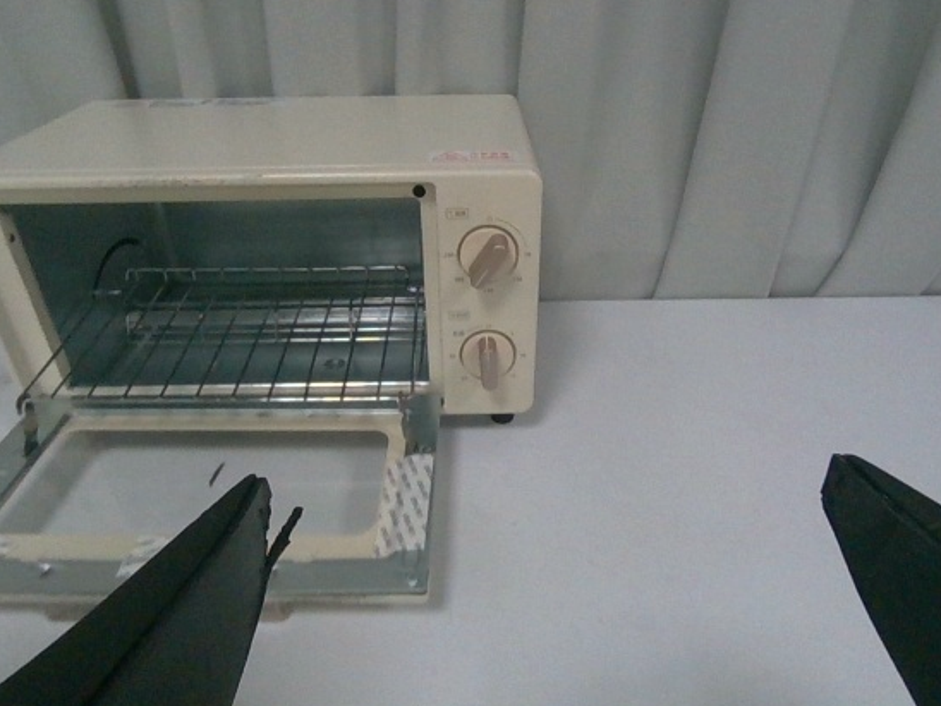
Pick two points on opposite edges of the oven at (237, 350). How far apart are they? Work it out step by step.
Real size ≈ 34.4 cm
Endpoints: (4, 352), (534, 348)
Size in the image = √((534 - 4)² + (352 - 348)²) = 530 px
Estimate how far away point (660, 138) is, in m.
0.57
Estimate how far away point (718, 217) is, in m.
0.59
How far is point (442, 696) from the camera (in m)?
0.34
